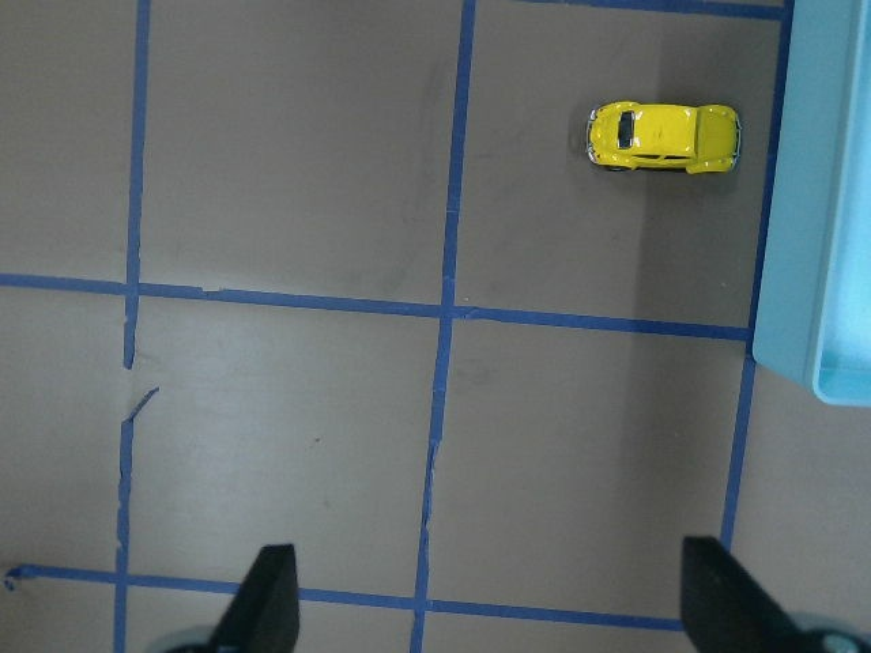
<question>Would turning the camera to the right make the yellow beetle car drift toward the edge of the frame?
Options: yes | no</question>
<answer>no</answer>
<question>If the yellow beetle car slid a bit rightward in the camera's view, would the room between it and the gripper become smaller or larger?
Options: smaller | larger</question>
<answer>larger</answer>
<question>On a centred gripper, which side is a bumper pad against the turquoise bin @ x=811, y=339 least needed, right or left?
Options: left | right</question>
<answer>left</answer>
